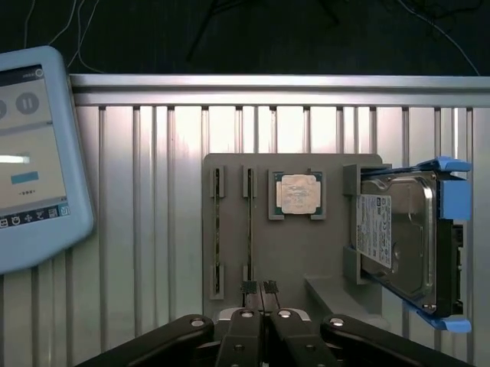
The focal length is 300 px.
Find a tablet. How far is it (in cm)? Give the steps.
Pixel: (31, 154)
Endpoints: (47, 46), (47, 258)
Size in pixels = 258 - 46 = 212 px
Physical size ≈ 22.5 cm
Distance = focal length * physical size / size in pixels = 300 * 22.5 / 212 = 31.8 cm
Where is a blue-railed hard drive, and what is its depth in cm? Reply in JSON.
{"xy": [398, 238], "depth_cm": 24.0}
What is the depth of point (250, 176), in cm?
32.6
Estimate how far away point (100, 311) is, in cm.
34.8
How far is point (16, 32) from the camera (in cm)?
118.6
